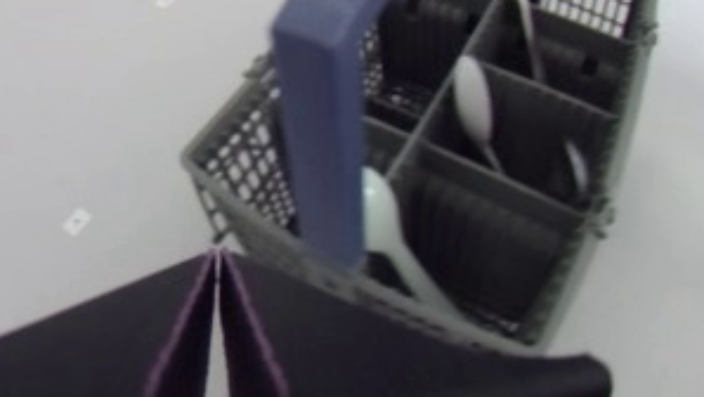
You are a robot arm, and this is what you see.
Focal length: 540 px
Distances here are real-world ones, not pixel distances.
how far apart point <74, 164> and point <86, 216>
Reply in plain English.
The real-world distance between point <74, 164> and point <86, 216> is approximately 2.0 in.
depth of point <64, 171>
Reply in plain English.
Relative to the camera, point <64, 171> sits at a depth of 13.7 in.
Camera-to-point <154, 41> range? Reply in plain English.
From where the picture was taken, point <154, 41> is about 16.4 in away.
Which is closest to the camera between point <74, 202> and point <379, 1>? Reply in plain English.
Between point <74, 202> and point <379, 1>, the one that comes first in depth is point <379, 1>.
